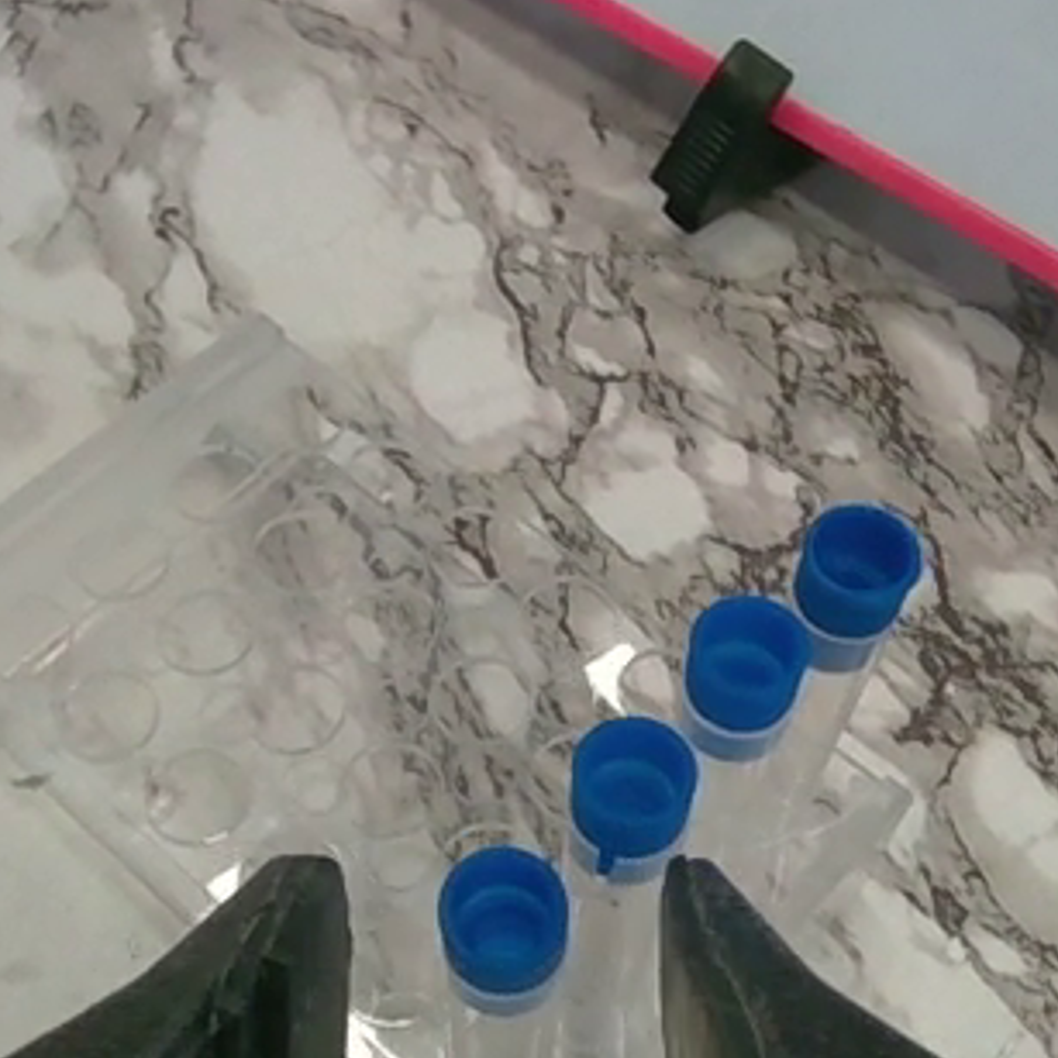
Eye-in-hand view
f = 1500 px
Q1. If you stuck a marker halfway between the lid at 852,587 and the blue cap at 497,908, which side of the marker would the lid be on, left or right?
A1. right

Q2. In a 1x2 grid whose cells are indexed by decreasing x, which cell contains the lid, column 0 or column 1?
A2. column 0

